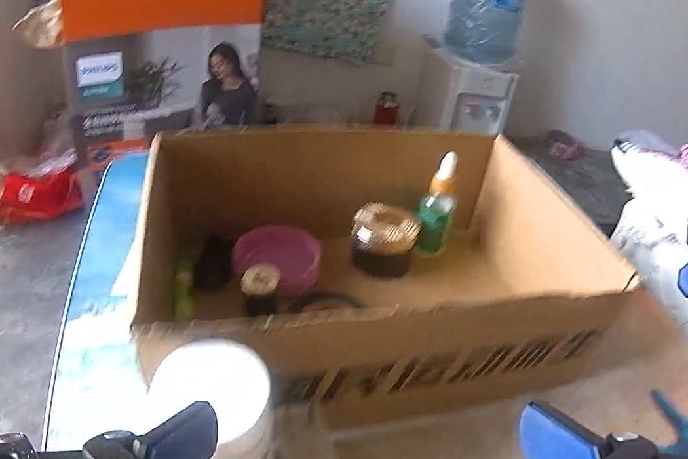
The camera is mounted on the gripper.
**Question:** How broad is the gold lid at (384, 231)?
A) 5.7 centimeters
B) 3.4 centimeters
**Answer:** A

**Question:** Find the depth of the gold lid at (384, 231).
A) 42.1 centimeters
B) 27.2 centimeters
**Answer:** A

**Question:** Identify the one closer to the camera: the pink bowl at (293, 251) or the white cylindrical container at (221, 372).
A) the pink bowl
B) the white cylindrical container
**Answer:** B

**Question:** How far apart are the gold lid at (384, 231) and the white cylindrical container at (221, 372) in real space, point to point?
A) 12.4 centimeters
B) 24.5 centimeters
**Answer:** B

